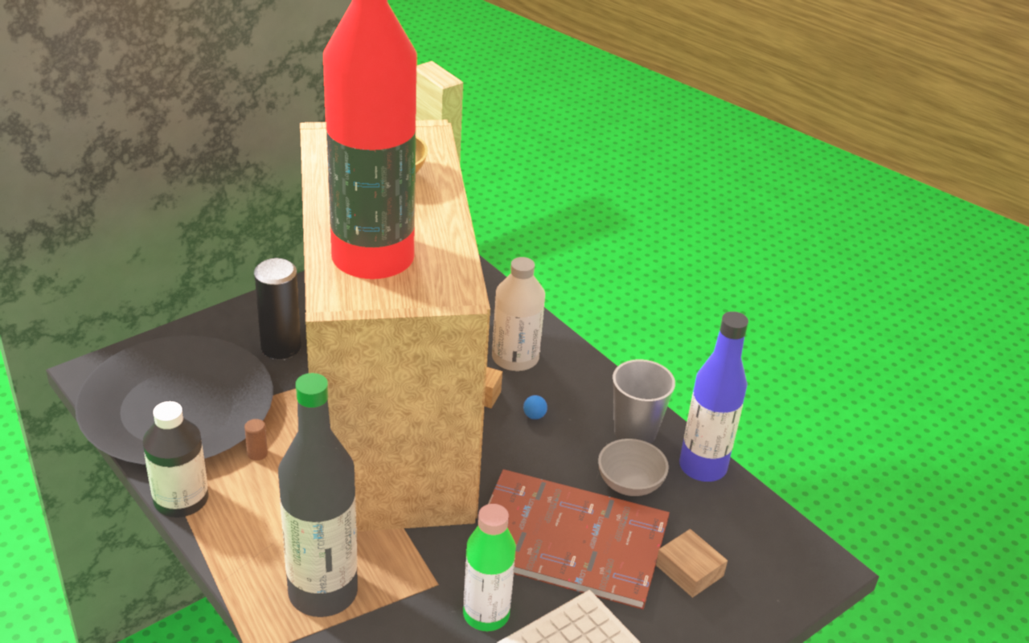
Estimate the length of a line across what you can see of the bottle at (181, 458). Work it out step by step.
Physical size ≈ 6.1 cm
Edge pixels: (146, 463), (203, 455)
Apparent size = √((203 - 146)² + (463 - 455)²) = 58 px
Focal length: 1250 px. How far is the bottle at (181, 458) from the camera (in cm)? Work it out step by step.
Distance from the camera = focal length · physical size / apparent size = 1250 · 6.1 / 58 = 131.5 cm
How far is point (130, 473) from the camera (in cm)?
148.2
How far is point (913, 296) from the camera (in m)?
3.171
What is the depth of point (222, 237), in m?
1.881
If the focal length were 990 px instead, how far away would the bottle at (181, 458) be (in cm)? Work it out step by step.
Distance from the camera = focal length · physical size / apparent size = 990 · 6.1 / 58 = 104.1 cm
